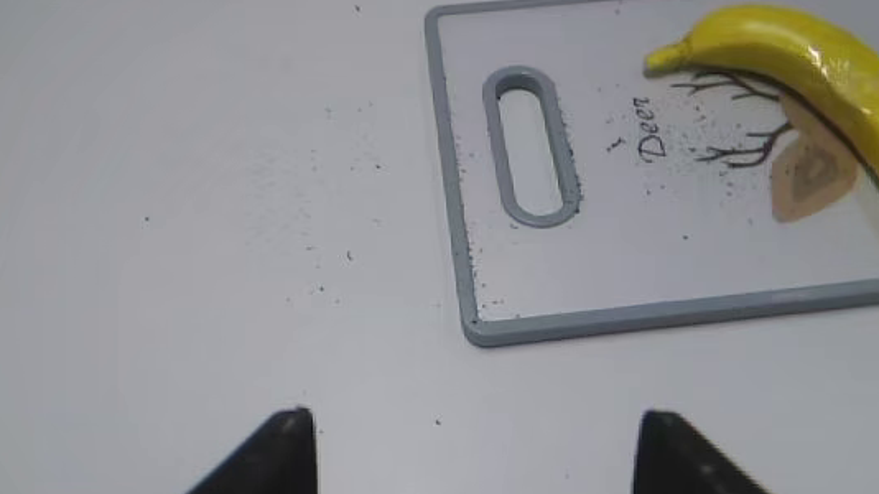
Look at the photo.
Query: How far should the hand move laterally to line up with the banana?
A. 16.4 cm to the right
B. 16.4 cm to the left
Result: A
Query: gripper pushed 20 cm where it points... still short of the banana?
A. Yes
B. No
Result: A
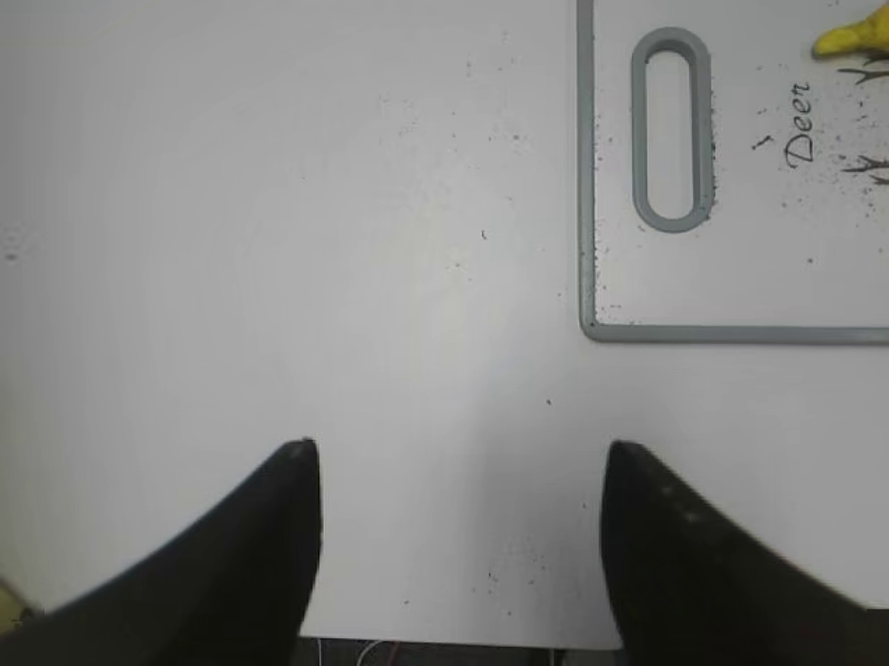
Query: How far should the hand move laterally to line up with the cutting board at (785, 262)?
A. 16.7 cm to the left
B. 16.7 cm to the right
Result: B
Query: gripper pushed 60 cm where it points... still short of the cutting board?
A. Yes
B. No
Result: B
